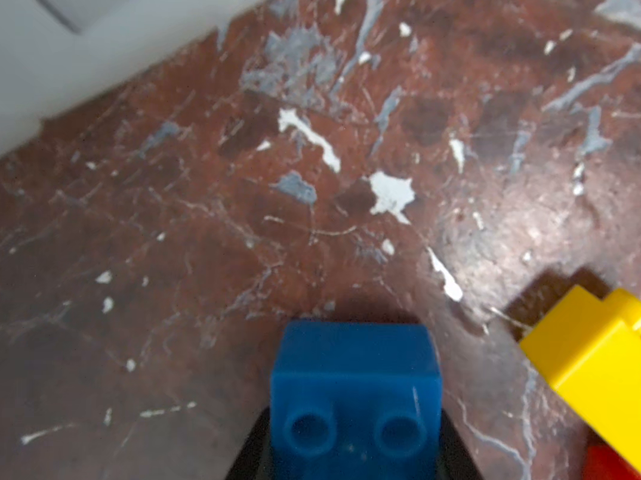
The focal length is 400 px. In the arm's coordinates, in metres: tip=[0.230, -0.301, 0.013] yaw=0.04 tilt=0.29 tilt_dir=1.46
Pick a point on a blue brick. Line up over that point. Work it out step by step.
Blue brick: at (354, 424)
Going straight down, the gripper lands at: (355, 427)
Error right in the picture ≈ 0.000 m
Error up in the picture ≈ 0.016 m
Picture right, in the arm's axes = (cos(yaw), sin(yaw)) = (cos(0.04), sin(0.04)) = (0.999, 0.040)
Picture up, in the arm's axes = (-sin(yaw), cos(yaw)) = (-0.040, 0.999)
Move = error right · picture right + error up · picture up = 0.000 · (0.999, 0.040) + 0.016 · (-0.040, 0.999) = (-0.001, 0.016) m
Target = tip + move = (0.230, -0.301) + (-0.001, 0.016) = (0.229, -0.285) m
Distance to move = √((-0.001)² + 0.016²) = 0.016 m
Lined up to begin with (within 0.02 m)? 0.016 < 0.02, so yes
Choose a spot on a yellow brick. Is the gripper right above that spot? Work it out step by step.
Yellow brick: at (613, 377)
Going straight down, the gripper lands at: (355, 427)
Error right in the picture ≈ 0.052 m
Error up in the picture ≈ 0.019 m
Picture right, in the arm's axes = (cos(yaw), sin(yaw)) = (cos(0.04), sin(0.04)) = (0.999, 0.040)
Picture up, in the arm's axes = (-sin(yaw), cos(yaw)) = (-0.040, 0.999)
Move = error right · picture right + error up · picture up = 0.052 · (0.999, 0.040) + 0.019 · (-0.040, 0.999) = (0.051, 0.021) m
Target = tip + move = (0.230, -0.301) + (0.051, 0.021) = (0.281, -0.280) m
Distance to move = √(0.051² + 0.021²) = 0.055 m
Lined up (within 0.02 m)? 0.055 ≥ 0.02, so no
